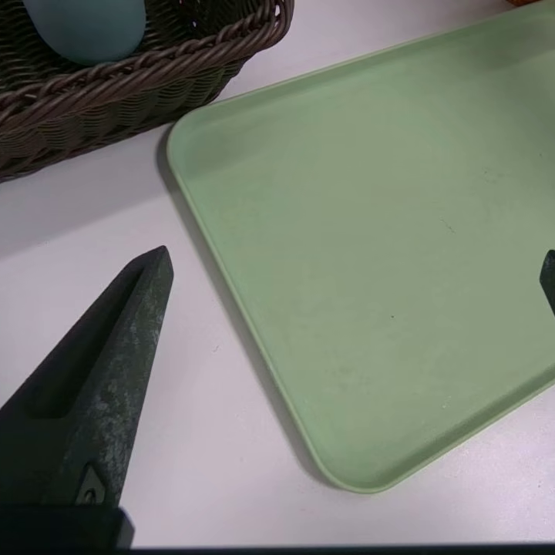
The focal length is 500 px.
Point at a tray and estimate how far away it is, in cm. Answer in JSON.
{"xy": [388, 179], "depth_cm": 35.4}
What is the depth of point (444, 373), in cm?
31.8
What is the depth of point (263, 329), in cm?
30.6
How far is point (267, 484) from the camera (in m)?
0.282
